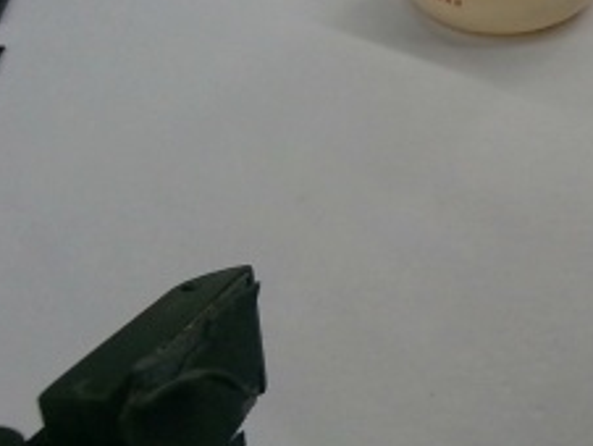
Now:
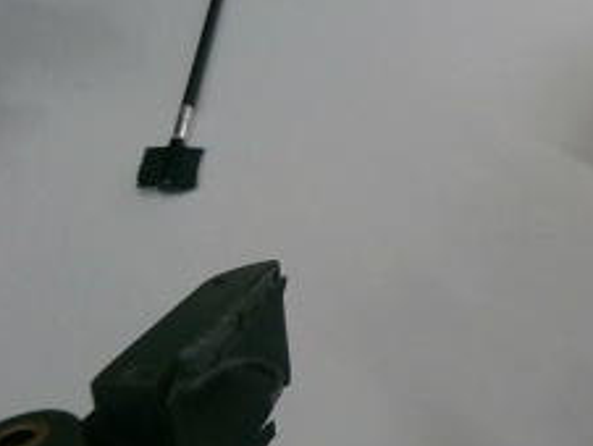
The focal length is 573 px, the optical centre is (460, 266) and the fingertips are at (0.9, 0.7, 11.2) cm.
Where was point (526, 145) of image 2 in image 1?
[297, 25]
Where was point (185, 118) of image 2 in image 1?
out of view
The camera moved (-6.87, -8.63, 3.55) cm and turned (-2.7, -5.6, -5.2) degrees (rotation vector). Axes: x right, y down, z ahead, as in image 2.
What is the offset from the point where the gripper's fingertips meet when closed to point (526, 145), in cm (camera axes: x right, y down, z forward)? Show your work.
Match in image 1: (297, 25)
Lens distortion: small
Corrected for the turn = (297, 25) rotated by (2.7, 5.6, 5.2) degrees = (377, -13)
Parallax in y = -13 - 145 = -158 px
Pixels from centre = -13 - 266 = -279 px
Depth = (focal length * move down - pixels from centre * move ahead) / parallax = (573 * (-8.63) - (-279) * 3.55) / (-158) = (-4944.99 - (-990.45)) / (-158) = -3954.54 / (-158) = 25.0 cm
Right of the camera = (x - centre x) * depth / focal length = (526 - 460) * 25.0 / 573 = 2.9 cm
Down from the camera = (y - centre y) * depth / focal length = (145 - 266) * 25.0 / 573 = -5.3 cm
From the fingertips = (right, down, depth) - fingertips = (2.9, -5.3, 25.0) - (0.9, 0.7, 11.2) = (2.0, -6.0, 13.8) cm
If I closed now, would that point be between the fingertips? no
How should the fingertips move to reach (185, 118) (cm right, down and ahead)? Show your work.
Match in image 1: out of view, so can't triangulate
Estimated depth: about 26.4 cm
Right of the camera: about -12.8 cm
Down from the camera: about -6.9 cm
From the fingertips = (right, down, depth) - fingertips = (-12.8, -6.9, 26.4) - (0.9, 0.7, 11.2) = (-13.7, -7.6, 15.2) cm
If I closed now, would that point be between the fingertips? no
